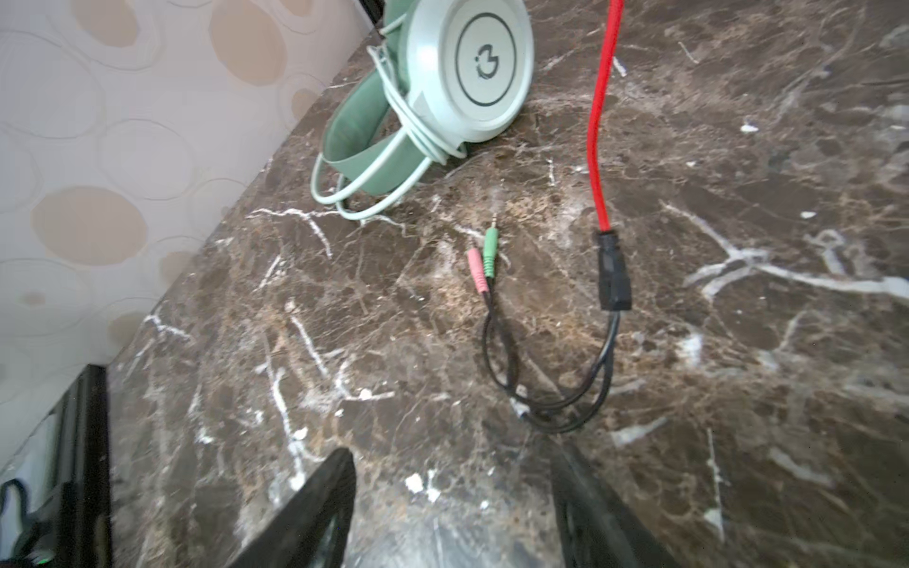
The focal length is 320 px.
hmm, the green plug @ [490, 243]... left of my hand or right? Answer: Right
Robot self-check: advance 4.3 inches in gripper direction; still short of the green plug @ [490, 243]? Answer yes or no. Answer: Yes
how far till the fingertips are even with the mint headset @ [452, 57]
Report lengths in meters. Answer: 0.186 meters
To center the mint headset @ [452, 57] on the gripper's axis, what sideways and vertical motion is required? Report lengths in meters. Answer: Right 0.002 meters / up 0.115 meters
